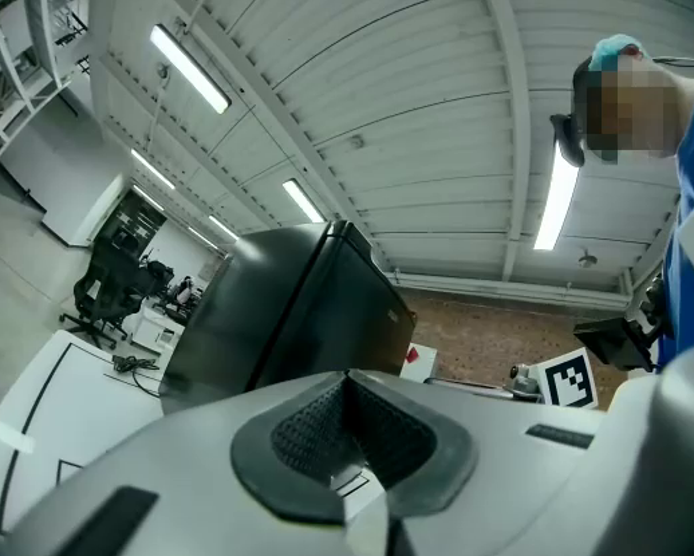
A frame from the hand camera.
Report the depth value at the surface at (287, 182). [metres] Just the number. 2.147
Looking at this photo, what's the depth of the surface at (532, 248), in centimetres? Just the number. 189.3
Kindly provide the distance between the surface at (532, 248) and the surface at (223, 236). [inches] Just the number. 242.5
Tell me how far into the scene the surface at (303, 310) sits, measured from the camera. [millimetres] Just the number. 248
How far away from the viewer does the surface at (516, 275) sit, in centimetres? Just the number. 236.7
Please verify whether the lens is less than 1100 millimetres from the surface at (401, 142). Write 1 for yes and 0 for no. 0
